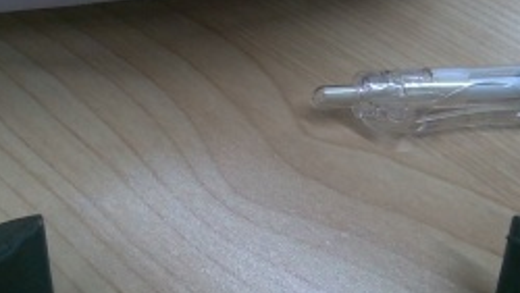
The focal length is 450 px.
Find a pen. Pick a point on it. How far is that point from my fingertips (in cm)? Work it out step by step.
Where the fingertips would meet: pixel (267, 240), depth: about 11.2 cm
Pen: pixel (408, 100), depth: about 11.1 cm
Ahead = object depth - fingertip depth = 11.1 - 11.2 = -0.1 cm
Right of the fingertips: about 3.5 cm
Down from the fingertips: about -3.5 cm
Distance = sqrt(ahead^2 + right^2 + down^2) = sqrt((-0.1)^2 + 3.5^2 + (-3.5)^2) = 5.0 cm
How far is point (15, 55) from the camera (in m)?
0.128
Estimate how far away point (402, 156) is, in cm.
11.3
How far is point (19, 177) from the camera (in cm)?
11.0
